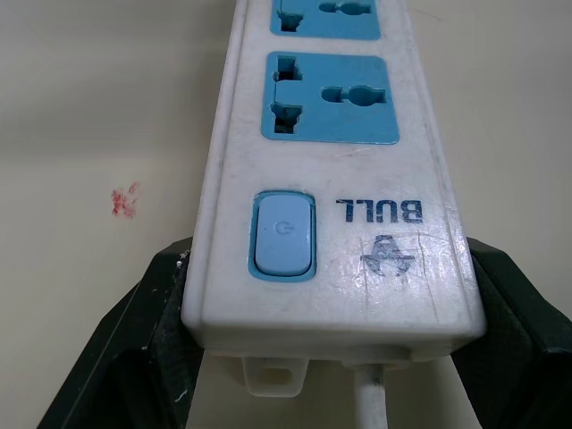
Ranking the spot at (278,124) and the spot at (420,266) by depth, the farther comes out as the spot at (278,124).
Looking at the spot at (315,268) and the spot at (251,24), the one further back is the spot at (251,24).
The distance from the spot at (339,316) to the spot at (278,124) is 2 inches.
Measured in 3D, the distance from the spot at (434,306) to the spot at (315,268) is 1 inch.
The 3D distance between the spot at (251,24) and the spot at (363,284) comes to 3 inches.
